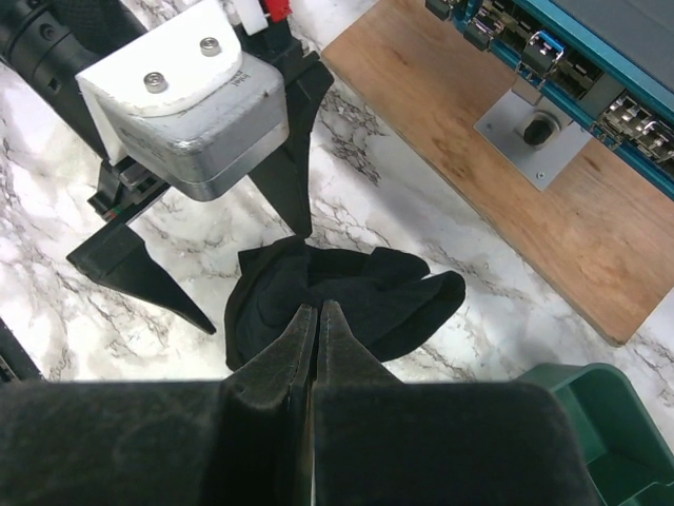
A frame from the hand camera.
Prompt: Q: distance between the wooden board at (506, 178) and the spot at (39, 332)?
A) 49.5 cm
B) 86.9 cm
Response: A

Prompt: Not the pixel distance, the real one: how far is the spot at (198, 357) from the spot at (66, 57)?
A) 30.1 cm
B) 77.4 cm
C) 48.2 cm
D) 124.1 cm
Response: A

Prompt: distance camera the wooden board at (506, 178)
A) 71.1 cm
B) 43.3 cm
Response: B

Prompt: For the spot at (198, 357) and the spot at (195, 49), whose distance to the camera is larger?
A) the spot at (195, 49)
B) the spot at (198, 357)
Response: B

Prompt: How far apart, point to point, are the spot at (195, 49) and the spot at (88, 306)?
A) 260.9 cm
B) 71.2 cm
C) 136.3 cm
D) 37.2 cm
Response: D

